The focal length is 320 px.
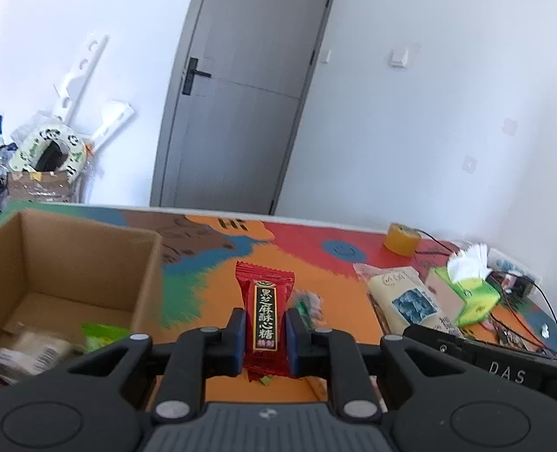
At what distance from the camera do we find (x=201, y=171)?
1959 millimetres

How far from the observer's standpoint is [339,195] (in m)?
1.590

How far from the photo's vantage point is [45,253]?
0.250 m

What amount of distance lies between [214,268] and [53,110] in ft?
5.531

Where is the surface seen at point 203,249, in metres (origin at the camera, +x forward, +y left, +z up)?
(0.477, 0.113, -0.036)

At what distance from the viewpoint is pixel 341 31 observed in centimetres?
163.5

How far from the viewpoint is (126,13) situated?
135.6cm

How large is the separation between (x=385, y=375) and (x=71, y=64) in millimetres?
1984

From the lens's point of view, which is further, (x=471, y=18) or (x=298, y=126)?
(x=298, y=126)

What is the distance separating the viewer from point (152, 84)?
1604mm

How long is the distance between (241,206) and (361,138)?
1.009m

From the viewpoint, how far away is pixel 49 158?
1.309 m

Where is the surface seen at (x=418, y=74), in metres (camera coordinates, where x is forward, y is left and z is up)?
(1.121, -0.575, 0.625)

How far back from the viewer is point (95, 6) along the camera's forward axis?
4.112 feet

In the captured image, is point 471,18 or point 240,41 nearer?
point 471,18

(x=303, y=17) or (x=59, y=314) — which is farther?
(x=303, y=17)

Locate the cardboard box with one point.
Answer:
[54,253]

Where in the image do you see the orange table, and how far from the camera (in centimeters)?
[338,296], 45.2 centimeters

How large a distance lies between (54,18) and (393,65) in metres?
1.820

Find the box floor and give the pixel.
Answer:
(69, 311)
